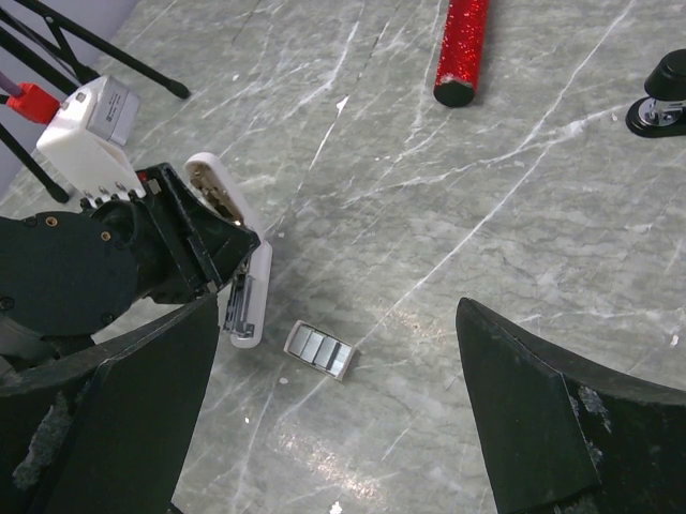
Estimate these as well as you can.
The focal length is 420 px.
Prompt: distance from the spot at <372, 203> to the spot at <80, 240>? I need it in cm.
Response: Approx. 25.8 cm.

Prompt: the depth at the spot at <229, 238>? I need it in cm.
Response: Approx. 34.3 cm.

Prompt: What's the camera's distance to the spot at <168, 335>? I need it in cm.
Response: Approx. 10.9 cm.

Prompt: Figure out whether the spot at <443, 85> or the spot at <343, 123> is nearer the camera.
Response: The spot at <443, 85>.

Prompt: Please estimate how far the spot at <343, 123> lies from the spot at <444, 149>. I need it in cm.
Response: Approx. 11.8 cm.

